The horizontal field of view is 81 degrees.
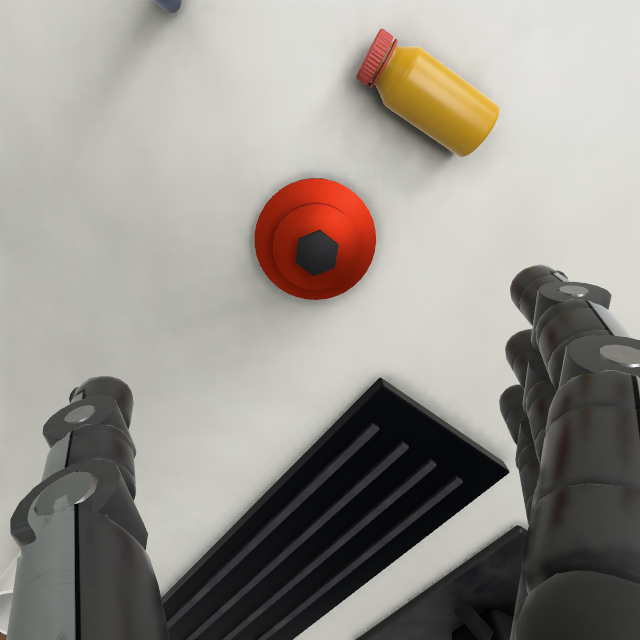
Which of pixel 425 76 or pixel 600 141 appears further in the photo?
pixel 600 141

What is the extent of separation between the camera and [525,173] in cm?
31.2

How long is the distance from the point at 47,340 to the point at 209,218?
0.20 meters

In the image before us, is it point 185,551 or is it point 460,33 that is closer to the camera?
point 460,33

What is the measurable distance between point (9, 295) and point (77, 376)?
0.312 ft

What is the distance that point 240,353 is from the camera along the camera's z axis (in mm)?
374

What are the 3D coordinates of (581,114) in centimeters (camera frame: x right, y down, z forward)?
(20.6, -16.2, 29.5)

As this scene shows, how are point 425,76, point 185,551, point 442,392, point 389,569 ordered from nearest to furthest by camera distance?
point 425,76 → point 442,392 → point 185,551 → point 389,569

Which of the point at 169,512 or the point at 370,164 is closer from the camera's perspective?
the point at 370,164

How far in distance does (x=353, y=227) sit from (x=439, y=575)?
52.2 cm

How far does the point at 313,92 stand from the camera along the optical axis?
0.28m

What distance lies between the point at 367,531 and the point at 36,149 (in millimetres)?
513

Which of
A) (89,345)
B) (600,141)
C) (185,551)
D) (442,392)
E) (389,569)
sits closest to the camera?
(600,141)

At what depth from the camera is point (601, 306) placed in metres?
0.09

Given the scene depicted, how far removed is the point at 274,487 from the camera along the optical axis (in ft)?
1.45

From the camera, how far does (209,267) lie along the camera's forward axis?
13.21 inches

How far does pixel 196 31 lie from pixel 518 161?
264mm

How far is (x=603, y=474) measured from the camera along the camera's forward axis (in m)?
0.05

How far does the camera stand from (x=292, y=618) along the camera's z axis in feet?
1.73

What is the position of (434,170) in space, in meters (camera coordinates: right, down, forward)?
(0.094, -0.123, 0.308)

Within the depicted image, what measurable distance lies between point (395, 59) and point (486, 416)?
0.35 metres

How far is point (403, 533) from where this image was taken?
47.0cm

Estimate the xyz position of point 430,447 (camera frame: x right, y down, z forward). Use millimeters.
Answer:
(121, 140, 411)
